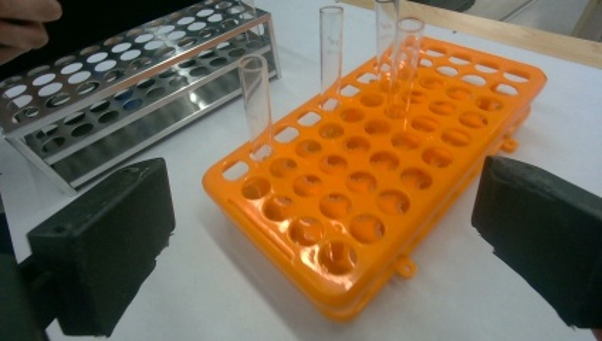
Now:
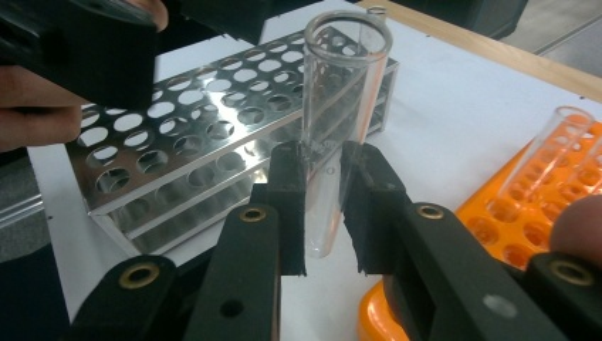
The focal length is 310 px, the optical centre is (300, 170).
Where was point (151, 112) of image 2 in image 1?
[65, 70]
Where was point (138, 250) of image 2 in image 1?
[60, 175]
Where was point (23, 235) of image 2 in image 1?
hidden
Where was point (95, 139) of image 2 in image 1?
[19, 92]
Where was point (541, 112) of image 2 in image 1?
hidden
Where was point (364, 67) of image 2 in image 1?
moved
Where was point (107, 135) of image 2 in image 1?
[28, 88]
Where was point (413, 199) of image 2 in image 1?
hidden
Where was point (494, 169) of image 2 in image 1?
hidden
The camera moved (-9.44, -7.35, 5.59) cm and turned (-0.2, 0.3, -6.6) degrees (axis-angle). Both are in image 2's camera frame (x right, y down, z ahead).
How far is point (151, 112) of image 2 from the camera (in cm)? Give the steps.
In image 1: (65, 70)
Lens distortion: small
Without the rotation = (65, 70) rotated by (0.2, -0.3, 6.6) degrees = (75, 42)
Shift in x = 75 − 151 = -76 px
Pixels from centre = 75 − 300 = -225 px
Depth = (focal length × move right − pixels from centre × move ahead) ÷ shift = (310 × (-9.44) − (-225) × 5.59) ÷ (-76) = (-2926.4 − (-1257.75)) ÷ (-76) = -1668.65 ÷ (-76) = 22.0 cm
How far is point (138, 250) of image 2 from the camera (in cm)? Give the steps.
In image 1: (60, 175)
Lens distortion: small
Without the rotation = (60, 175) rotated by (0.2, -0.3, 6.6) degrees = (58, 146)
Shift in y = 146 − 250 = -104 px
Pixels from centre = 146 − 170 = -24 px
Depth = (focal length × move down − pixels from centre × move ahead) ÷ shift = (310 × (-7.35) − (-24) × 5.59) ÷ (-104) = (-2278.5 − (-134.16)) ÷ (-104) = -2144.34 ÷ (-104) = 20.6 cm
